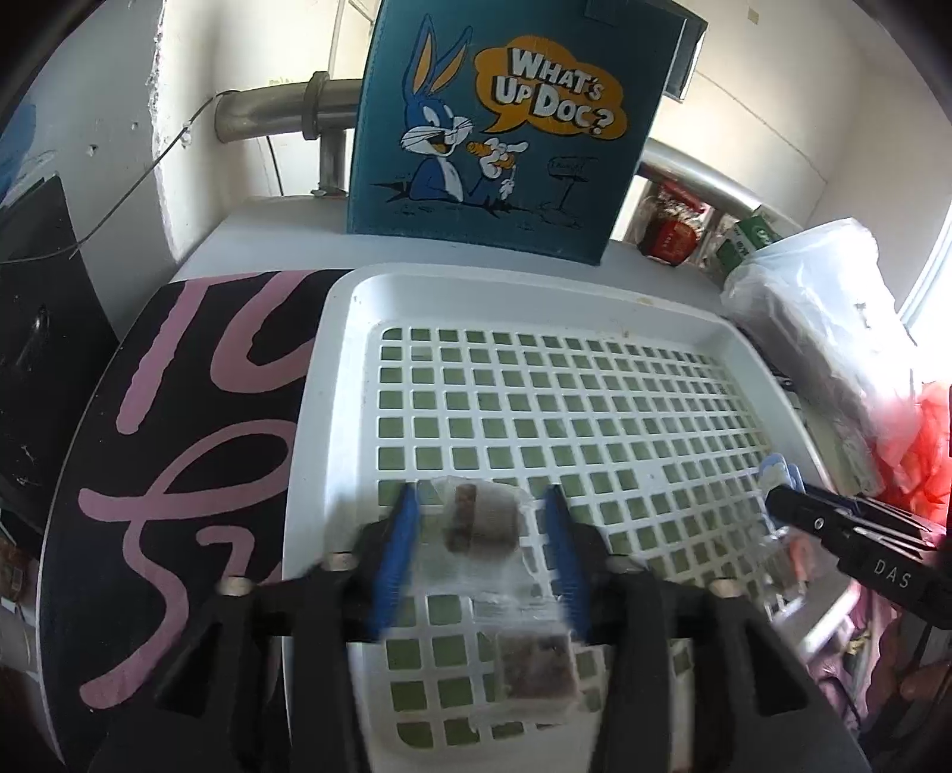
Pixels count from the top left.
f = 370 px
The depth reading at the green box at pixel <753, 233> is 34.6 centimeters.
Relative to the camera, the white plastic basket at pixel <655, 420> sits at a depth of 19.6 centimeters.
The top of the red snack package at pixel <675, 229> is 9.6 centimeters above the table.
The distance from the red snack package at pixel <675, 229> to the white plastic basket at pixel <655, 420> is 31.1 centimeters.
